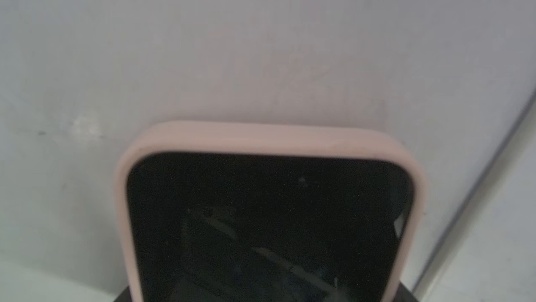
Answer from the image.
Measure the sideways offset of the phone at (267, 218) from the jaws. Use a full sentence. To be in line with the phone, the fingertips should slide 0.5 cm to the right.
What's the depth of the phone in this frame? Tell me briefly. Measured from the camera, the phone is 7.3 cm away.
